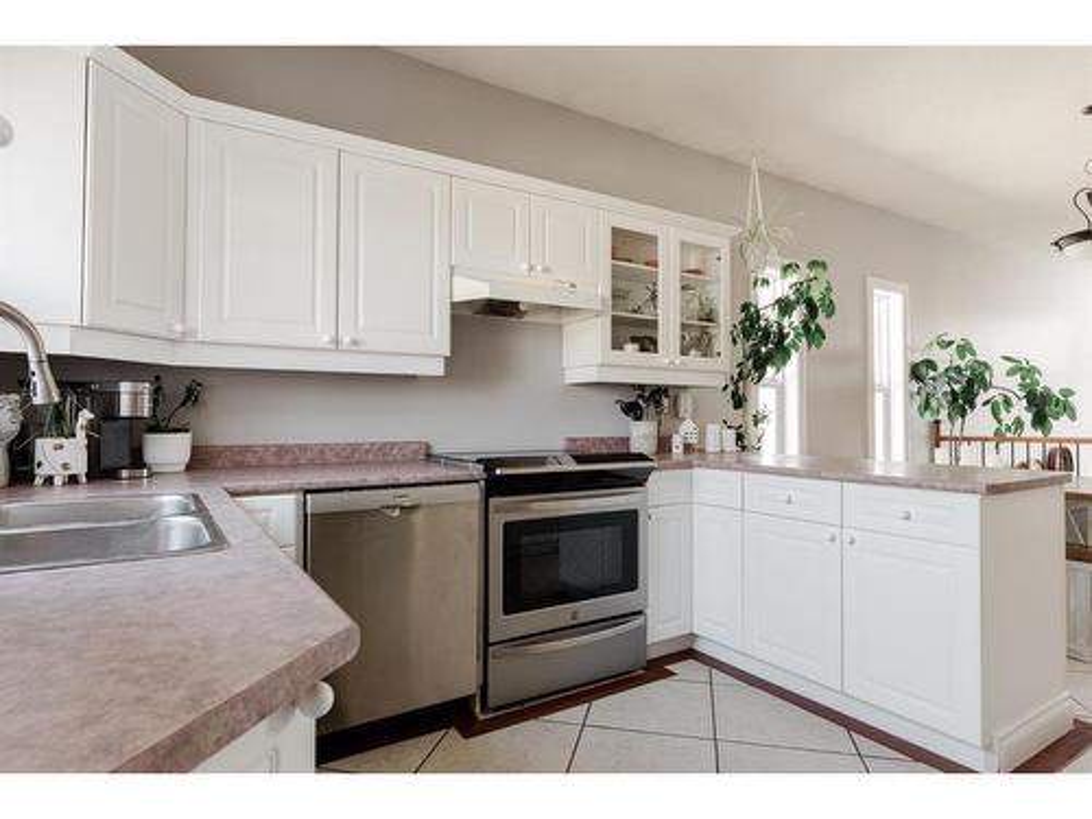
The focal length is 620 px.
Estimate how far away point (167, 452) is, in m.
2.211
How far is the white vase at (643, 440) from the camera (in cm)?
341.4
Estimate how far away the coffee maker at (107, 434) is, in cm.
209.8
